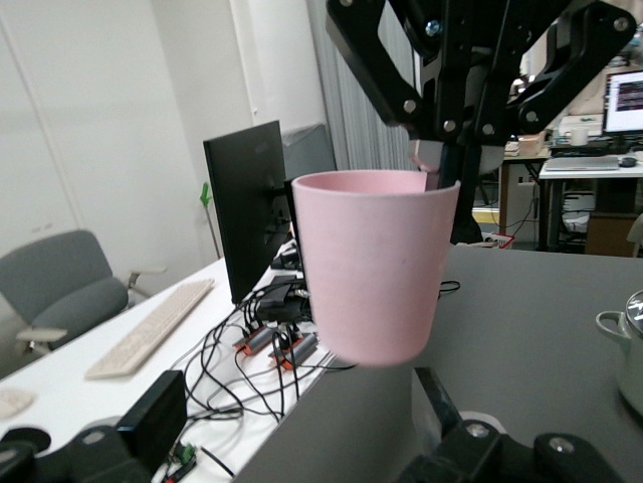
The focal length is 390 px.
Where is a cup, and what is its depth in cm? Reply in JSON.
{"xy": [374, 230], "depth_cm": 18.3}
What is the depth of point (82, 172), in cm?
204.3
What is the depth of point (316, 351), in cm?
83.3
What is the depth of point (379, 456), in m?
0.568
